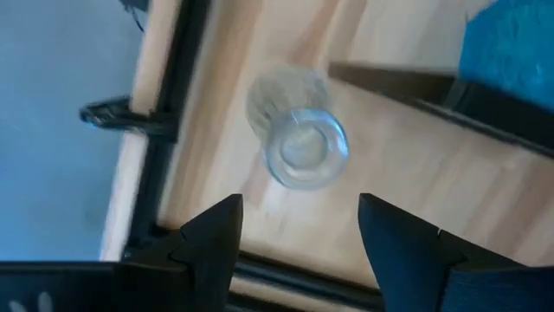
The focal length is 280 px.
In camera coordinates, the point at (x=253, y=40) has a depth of 23.2cm.
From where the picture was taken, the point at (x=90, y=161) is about 109.5cm away.
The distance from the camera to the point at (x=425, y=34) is 19.2cm.
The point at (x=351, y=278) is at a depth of 31.0cm.
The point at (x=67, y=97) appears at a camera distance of 101.7cm.
